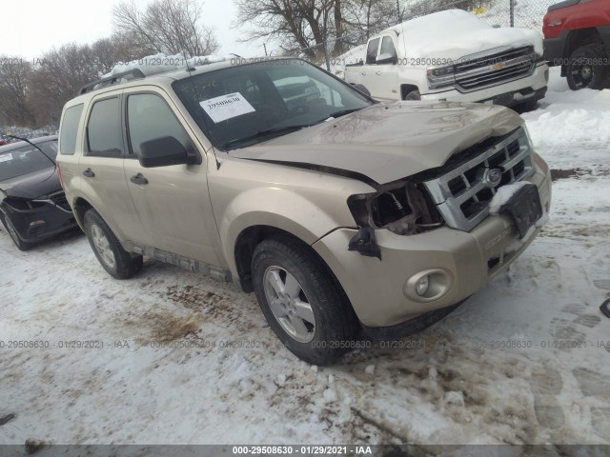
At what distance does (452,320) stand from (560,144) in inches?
163

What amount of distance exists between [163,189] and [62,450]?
1.80 metres

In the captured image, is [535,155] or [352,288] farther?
[535,155]

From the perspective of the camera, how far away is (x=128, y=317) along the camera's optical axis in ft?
13.6

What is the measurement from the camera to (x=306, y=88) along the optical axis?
148 inches

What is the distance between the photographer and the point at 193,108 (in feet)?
10.6

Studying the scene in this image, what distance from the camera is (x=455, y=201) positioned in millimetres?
2301

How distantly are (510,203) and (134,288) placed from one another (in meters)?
3.81

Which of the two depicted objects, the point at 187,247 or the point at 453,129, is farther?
the point at 187,247

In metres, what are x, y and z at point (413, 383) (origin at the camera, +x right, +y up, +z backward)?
(0.62, -0.88, -2.59)

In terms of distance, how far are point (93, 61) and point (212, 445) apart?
174ft

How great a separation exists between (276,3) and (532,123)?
26.2m

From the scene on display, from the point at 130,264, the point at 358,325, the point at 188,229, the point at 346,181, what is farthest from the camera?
the point at 130,264

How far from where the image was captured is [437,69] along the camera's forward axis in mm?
7426

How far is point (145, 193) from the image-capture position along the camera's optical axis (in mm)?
3635

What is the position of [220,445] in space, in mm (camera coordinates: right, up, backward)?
(-453, -1165, -2439)

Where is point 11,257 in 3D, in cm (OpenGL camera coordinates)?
(-445, -44, -689)

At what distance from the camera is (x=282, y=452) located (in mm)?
2314

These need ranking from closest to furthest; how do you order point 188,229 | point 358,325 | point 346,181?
point 346,181 < point 358,325 < point 188,229

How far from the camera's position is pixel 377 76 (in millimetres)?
9000

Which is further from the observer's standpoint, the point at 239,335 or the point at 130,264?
the point at 130,264

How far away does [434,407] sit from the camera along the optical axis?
2.38 meters

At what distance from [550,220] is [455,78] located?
4.14m
